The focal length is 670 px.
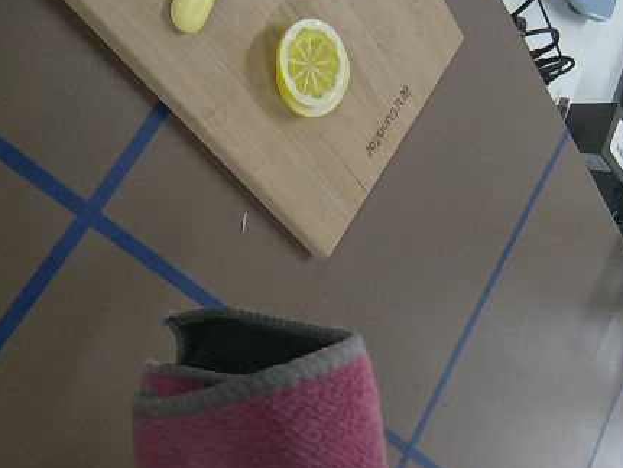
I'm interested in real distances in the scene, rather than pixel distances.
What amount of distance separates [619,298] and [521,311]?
25.2cm

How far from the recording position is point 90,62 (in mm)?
382

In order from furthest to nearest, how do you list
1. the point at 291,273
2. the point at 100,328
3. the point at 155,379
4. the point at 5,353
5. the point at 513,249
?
the point at 513,249 → the point at 291,273 → the point at 100,328 → the point at 5,353 → the point at 155,379

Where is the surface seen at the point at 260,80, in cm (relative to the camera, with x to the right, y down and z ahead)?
(-3.3, -10.1, 44.1)

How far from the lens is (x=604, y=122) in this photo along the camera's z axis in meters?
0.915

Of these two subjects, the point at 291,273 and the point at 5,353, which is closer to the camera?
the point at 5,353

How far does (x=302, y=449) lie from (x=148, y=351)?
11.13 inches

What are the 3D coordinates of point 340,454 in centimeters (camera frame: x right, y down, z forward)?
(0.7, 5.6, 16.9)

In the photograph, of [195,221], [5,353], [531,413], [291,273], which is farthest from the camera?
[531,413]

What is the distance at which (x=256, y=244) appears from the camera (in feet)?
1.565

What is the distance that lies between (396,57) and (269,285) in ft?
0.672

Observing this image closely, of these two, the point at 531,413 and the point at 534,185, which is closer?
the point at 534,185

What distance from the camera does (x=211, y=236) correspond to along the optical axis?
451 millimetres

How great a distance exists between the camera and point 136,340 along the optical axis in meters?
0.423

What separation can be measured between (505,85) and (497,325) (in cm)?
24.7

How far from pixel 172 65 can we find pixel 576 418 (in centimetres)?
71.2

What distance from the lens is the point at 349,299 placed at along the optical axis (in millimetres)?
548

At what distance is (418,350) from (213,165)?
0.929 ft

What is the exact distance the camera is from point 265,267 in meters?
0.485

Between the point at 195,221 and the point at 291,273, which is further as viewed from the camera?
the point at 291,273

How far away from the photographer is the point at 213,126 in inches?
16.59

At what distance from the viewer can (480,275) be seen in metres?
0.671

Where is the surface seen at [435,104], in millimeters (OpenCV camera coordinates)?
(109, -114, 590)
